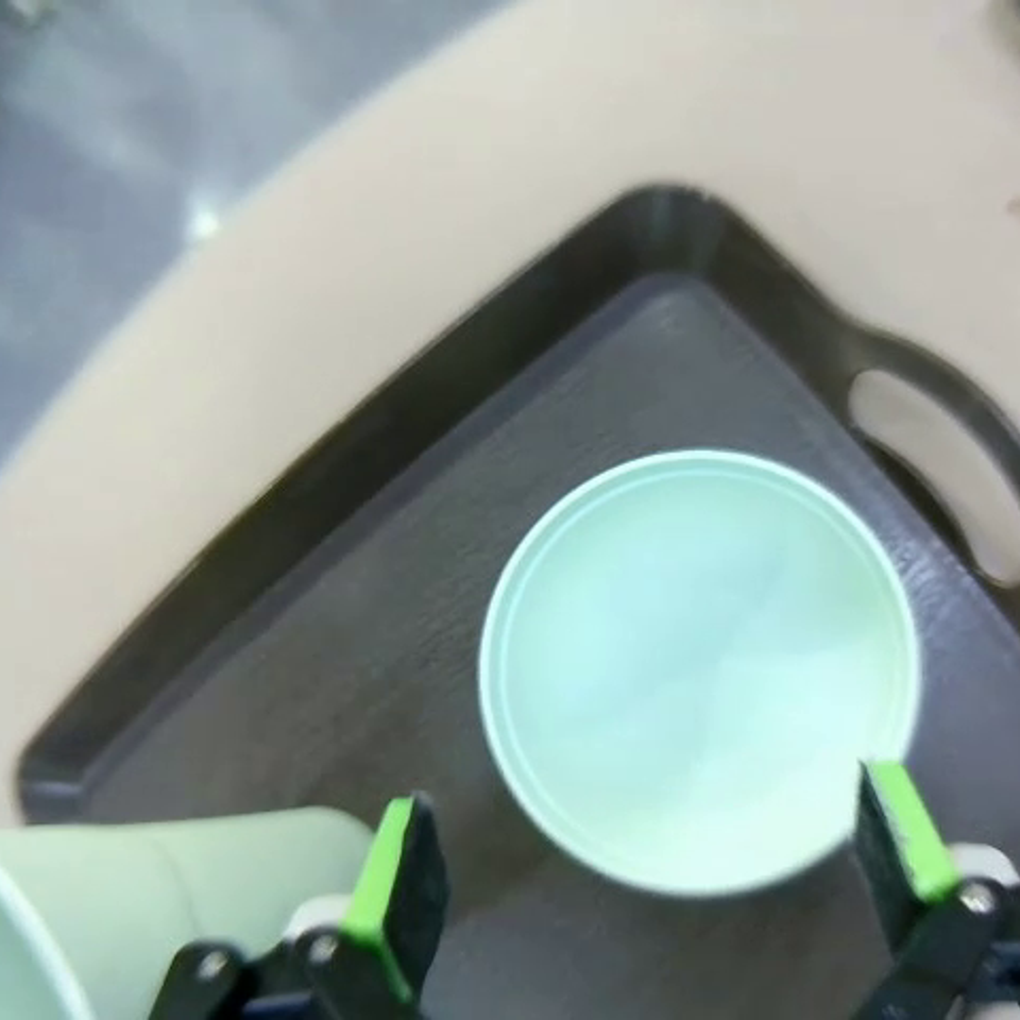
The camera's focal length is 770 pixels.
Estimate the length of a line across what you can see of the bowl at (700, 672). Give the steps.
Physical span ~ 11.5 cm
Edge pixels: (567, 853), (825, 489)
Apparent span = sqrt((825 - 567)**2 + (853 - 489)**2) = 446 px
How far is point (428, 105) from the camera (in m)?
0.31
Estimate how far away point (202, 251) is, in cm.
32.3
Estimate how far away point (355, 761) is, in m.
0.26
